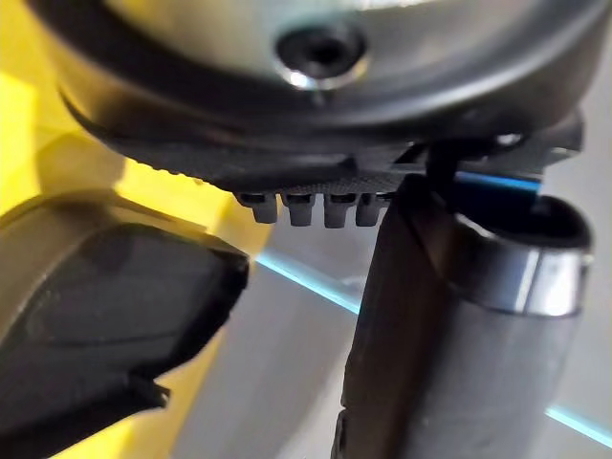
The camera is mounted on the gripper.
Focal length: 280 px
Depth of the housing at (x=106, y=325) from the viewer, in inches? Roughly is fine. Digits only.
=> 7
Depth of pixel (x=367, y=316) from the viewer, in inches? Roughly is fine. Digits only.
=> 3
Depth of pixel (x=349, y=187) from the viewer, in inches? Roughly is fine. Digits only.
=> 3
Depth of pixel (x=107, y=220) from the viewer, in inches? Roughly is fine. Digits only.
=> 5
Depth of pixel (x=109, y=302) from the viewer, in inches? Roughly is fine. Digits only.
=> 6
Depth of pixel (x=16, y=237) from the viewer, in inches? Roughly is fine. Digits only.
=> 4
